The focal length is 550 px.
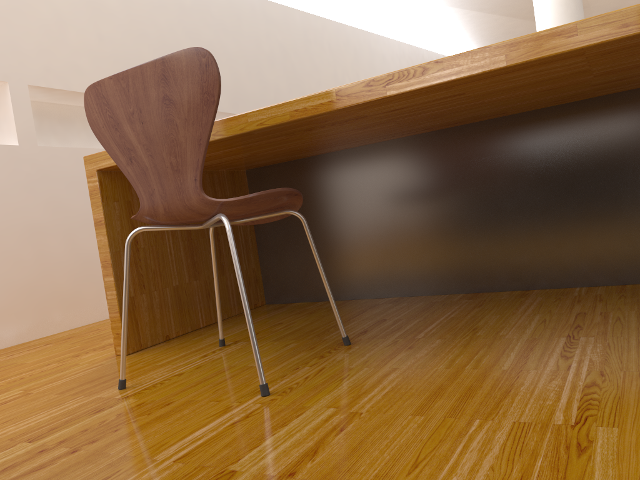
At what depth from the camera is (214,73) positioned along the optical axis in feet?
3.52

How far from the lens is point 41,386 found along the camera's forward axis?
142 centimetres

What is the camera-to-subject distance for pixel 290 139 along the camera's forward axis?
1578 mm

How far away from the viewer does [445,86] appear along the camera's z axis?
114 centimetres

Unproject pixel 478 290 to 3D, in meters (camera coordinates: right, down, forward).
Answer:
(0.53, 0.17, 1.84)

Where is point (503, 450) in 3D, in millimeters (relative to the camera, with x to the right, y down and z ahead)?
(236, 270, 712)

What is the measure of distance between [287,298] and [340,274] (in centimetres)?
27

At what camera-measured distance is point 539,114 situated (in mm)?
1693

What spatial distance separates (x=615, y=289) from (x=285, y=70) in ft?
10.2

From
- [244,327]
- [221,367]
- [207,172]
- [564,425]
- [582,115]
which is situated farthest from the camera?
[207,172]

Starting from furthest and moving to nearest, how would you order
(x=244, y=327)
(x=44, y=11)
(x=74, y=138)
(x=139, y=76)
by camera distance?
1. (x=74, y=138)
2. (x=44, y=11)
3. (x=244, y=327)
4. (x=139, y=76)

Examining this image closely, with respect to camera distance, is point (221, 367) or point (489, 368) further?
point (221, 367)

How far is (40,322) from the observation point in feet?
7.45

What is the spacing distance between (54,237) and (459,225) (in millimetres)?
1680

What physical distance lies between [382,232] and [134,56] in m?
1.73

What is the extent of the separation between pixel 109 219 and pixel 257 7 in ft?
9.01

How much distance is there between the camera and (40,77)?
2384 mm

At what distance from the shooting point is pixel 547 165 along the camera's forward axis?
170cm

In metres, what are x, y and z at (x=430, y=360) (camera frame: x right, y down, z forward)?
(0.23, 0.25, 1.15)

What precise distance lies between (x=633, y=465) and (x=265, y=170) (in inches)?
69.5

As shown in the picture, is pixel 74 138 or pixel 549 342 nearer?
pixel 549 342

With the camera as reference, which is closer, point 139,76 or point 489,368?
point 489,368

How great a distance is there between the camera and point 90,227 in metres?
2.53
